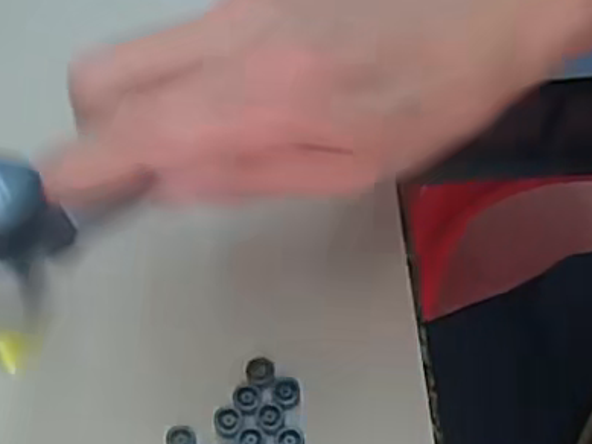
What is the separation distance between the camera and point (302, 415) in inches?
10.95

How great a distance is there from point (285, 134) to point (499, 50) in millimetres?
68

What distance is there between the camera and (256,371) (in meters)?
0.283

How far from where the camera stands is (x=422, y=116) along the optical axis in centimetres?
23.8

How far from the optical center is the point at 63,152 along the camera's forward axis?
23.1 centimetres

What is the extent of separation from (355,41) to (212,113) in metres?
0.043

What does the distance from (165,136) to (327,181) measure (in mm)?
47

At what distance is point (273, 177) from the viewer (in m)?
0.237

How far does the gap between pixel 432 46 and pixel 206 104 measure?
2.56 inches

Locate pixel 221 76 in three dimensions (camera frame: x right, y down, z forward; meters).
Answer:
(-0.020, -0.038, 0.222)

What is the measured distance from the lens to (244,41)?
224mm

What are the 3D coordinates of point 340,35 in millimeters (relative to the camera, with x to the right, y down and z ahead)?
(11, -49, 229)

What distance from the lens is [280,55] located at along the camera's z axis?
0.222 m

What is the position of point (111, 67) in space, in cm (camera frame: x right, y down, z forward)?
(-5.1, -4.2, 23.3)

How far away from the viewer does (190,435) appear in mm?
274

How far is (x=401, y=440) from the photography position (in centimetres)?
28.0
